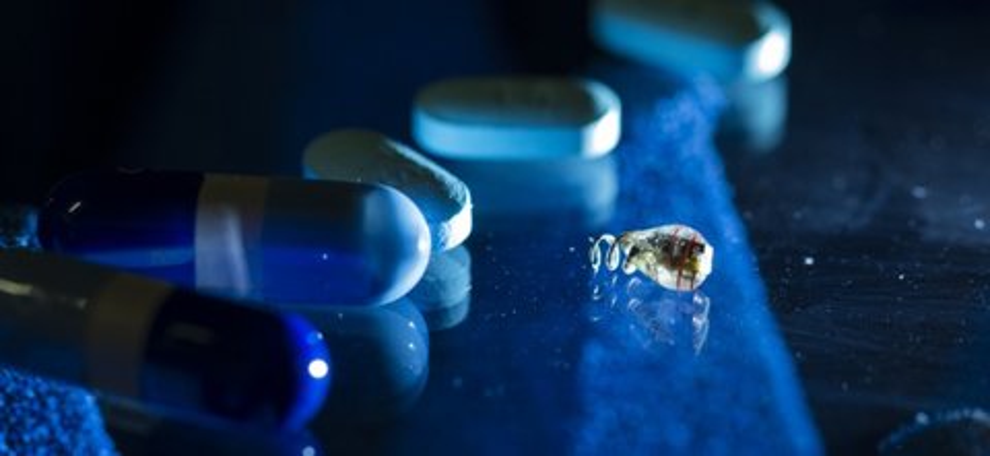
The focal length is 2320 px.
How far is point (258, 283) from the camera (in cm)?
13.6
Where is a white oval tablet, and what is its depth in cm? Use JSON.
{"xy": [516, 118], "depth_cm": 15.9}
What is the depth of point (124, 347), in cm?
12.6
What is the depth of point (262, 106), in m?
0.178
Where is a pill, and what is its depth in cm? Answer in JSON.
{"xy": [258, 230], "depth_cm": 13.4}
